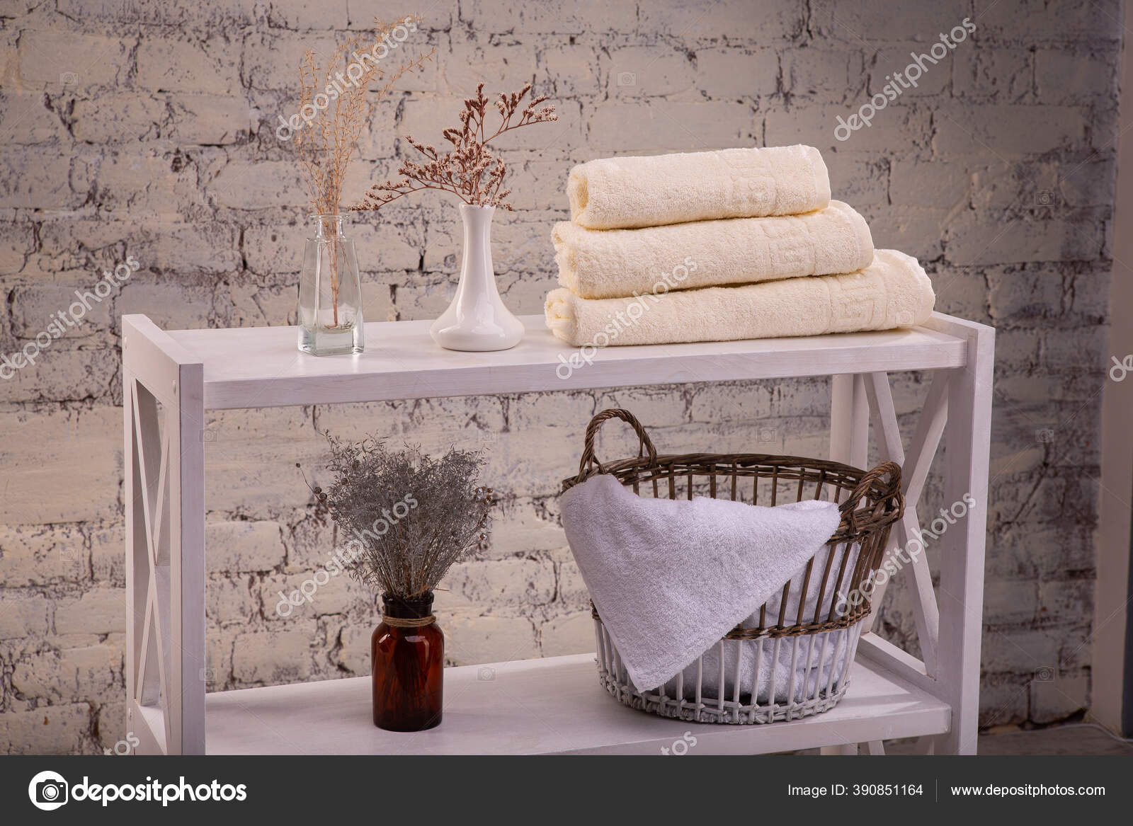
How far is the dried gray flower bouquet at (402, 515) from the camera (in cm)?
124.5
